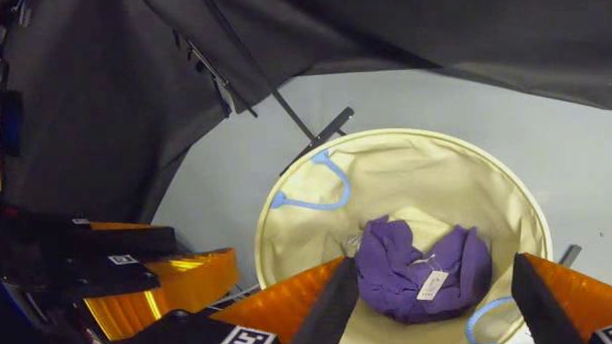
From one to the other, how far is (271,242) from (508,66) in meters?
0.742

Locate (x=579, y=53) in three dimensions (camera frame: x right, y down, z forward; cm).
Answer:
(65.0, -32.3, 52.2)

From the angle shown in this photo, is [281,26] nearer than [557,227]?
No

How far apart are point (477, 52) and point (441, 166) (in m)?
0.496

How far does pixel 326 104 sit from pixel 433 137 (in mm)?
626

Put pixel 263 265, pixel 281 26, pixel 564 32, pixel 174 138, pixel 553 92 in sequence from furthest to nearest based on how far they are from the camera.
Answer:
1. pixel 174 138
2. pixel 281 26
3. pixel 553 92
4. pixel 564 32
5. pixel 263 265

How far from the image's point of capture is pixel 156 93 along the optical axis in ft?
3.365

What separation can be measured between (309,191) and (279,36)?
0.658 metres

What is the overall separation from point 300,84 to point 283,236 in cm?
73.1

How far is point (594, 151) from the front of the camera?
56.1cm

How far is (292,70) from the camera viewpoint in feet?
3.327

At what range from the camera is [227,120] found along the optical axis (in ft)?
3.791

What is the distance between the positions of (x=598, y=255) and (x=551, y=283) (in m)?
0.684

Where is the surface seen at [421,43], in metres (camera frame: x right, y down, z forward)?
(0.281, -0.373, 0.722)

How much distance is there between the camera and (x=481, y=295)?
389 millimetres

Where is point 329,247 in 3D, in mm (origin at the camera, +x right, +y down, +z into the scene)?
(30, 132, 492)

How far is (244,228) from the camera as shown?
2.998 feet

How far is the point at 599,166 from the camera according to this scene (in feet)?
1.788

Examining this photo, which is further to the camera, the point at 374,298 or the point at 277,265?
the point at 374,298

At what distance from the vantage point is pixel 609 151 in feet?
1.774

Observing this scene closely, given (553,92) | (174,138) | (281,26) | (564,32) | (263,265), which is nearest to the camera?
(263,265)

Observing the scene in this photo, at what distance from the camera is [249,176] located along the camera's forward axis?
3.232 ft

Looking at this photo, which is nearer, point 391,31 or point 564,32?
point 564,32
